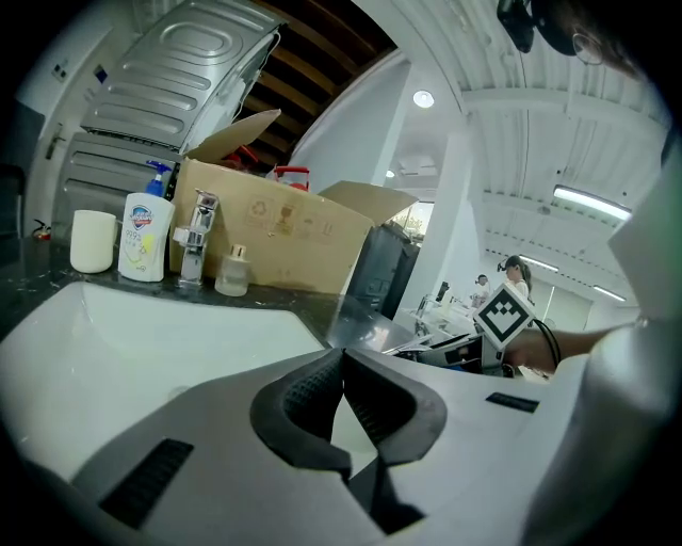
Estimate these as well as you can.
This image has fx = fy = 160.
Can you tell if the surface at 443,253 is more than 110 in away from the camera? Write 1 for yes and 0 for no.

0

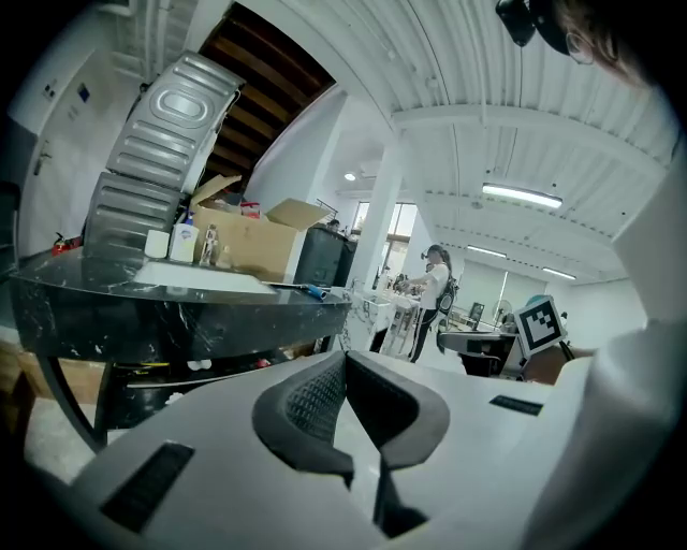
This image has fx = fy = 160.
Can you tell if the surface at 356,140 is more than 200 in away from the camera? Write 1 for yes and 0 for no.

0

